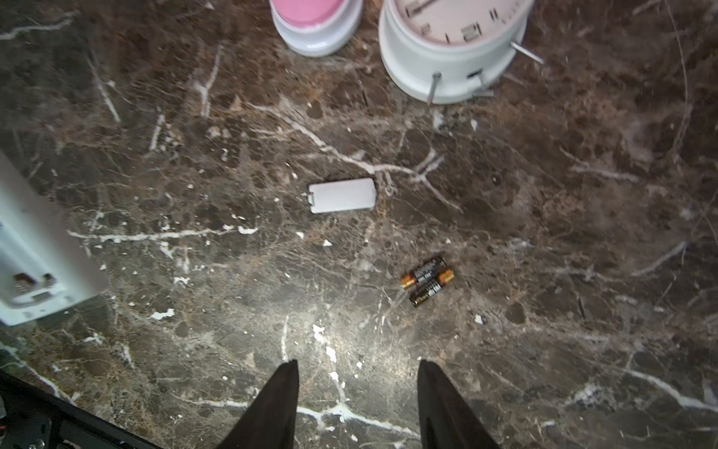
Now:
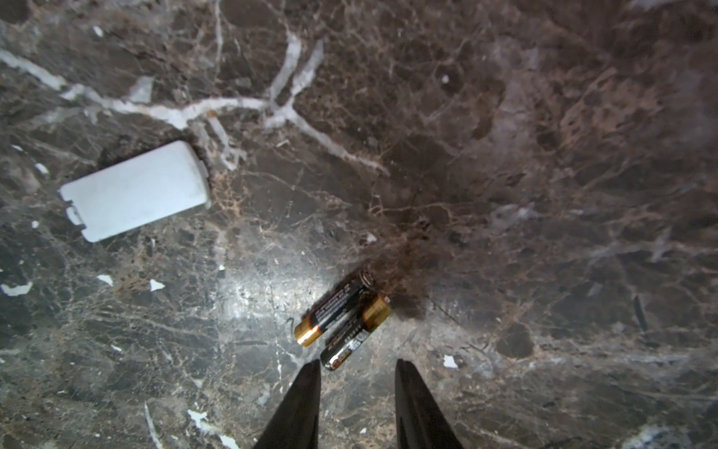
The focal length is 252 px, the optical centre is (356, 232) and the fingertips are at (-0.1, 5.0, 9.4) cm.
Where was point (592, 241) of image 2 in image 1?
[557, 264]
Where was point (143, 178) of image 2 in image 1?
[348, 189]
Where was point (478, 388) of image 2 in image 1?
[493, 339]
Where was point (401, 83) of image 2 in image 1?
[475, 176]
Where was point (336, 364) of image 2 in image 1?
[418, 303]
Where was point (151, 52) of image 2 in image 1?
[369, 142]
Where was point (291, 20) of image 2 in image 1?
[433, 144]
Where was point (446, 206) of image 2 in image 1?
[488, 233]
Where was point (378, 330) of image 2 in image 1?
[442, 291]
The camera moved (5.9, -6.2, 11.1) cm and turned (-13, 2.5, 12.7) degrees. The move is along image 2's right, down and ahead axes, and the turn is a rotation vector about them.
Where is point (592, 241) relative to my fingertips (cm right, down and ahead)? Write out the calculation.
Same point in image 1: (557, 264)
Lens distortion: small
With the camera's turn undone = (557, 264) rotated by (13, -2.5, -12.7) degrees = (539, 164)
Shift in y = 164 - 241 = -77 px
Pixels from centre = 164 - 232 = -68 px
Depth = (focal length · move down - pixels from centre · move ahead) / shift = (252 · (-6.2) - (-68) · 11.1) / (-77) = (-1562.4 - (-754.8)) / (-77) = -807.6 / (-77) = 10.5 cm
Right of the camera = (x - centre x) · depth / focal length = (592 - 356) · 10.5 / 252 = 9.8 cm
Down from the camera = (y - centre y) · depth / focal length = (241 - 232) · 10.5 / 252 = 0.4 cm
From the fingertips = (right, down, depth) - fingertips = (9.8, 0.4, 10.5) - (-0.1, 5.0, 9.4) = (9.9, -4.6, 1.1) cm
Between the fingers? no
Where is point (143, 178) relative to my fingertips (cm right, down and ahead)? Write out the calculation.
Same point in image 1: (348, 189)
Lens distortion: small
With the camera's turn undone = (348, 189) rotated by (13, -2.5, -12.7) degrees = (320, 131)
Shift in x = 320 - 143 = 177 px
Pixels from centre = 320 - 356 = -36 px
Depth = (focal length · move right - pixels from centre · move ahead) / shift = (252 · 5.9 - (-36) · 11.1) / 177 = (1486.8 - (-399.6)) / 177 = 1886.4 / 177 = 10.7 cm
Right of the camera = (x - centre x) · depth / focal length = (143 - 356) · 10.7 / 252 = -9.0 cm
Down from the camera = (y - centre y) · depth / focal length = (178 - 232) · 10.7 / 252 = -2.3 cm
From the fingertips = (right, down, depth) - fingertips = (-9.0, -2.3, 10.7) - (-0.1, 5.0, 9.4) = (-8.9, -7.3, 1.3) cm
Between the fingers? no
